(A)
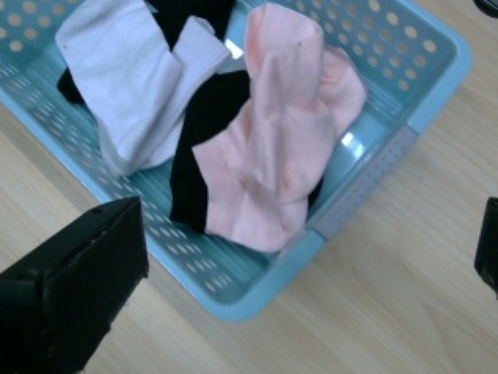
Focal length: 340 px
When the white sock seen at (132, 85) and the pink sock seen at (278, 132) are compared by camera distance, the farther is the white sock.
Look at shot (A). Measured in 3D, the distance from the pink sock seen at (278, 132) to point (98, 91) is 0.150 metres.
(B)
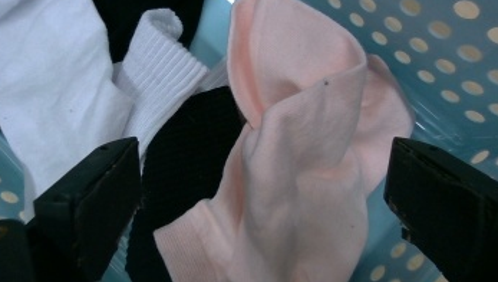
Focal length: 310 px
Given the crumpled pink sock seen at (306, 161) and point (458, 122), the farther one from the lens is point (458, 122).
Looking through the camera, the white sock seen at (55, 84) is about 0.164 metres away.
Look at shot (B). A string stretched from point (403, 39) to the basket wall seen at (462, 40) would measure 0.027 metres.
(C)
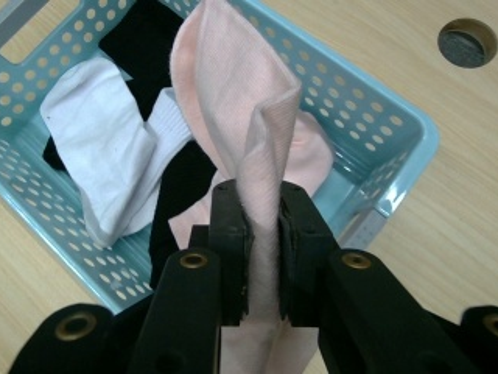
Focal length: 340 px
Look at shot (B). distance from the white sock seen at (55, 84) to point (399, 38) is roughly 0.178 metres
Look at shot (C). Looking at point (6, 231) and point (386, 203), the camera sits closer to point (386, 203).
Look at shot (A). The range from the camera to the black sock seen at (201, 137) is 0.245 metres.
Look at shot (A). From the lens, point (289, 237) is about 0.224 metres away.
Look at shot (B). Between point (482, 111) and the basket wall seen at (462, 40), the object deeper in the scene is point (482, 111).
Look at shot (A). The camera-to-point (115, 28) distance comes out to 0.300 metres.
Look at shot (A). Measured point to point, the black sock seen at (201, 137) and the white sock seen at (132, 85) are 0.069 metres apart.
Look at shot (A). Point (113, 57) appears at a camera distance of 0.288 metres.
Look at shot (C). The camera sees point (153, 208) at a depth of 0.267 metres.
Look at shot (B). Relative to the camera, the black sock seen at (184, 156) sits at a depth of 0.152 metres.
